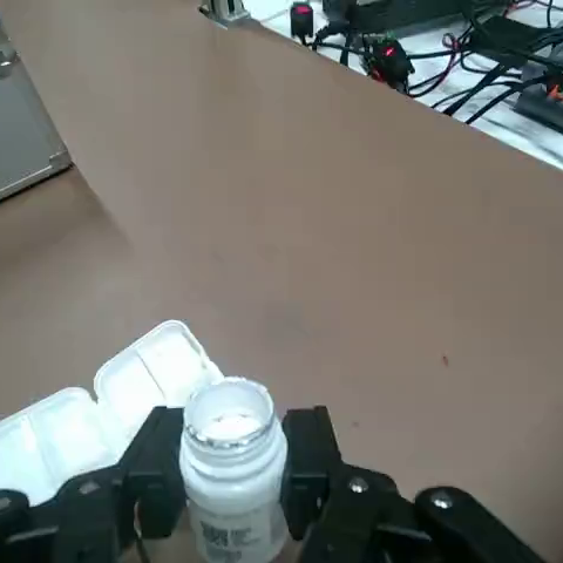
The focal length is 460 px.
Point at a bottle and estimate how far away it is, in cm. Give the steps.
Location: (232, 450)
Edge pixels: (181, 470), (283, 470)
Apparent span = 283 - 181 = 102 px
Actual span ≈ 2.6 cm
Depth = focal length × actual span / apparent span = 460 × 2.6 / 102 = 11.7 cm
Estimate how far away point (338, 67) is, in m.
0.561
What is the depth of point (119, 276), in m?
0.386
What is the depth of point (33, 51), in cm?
67.5
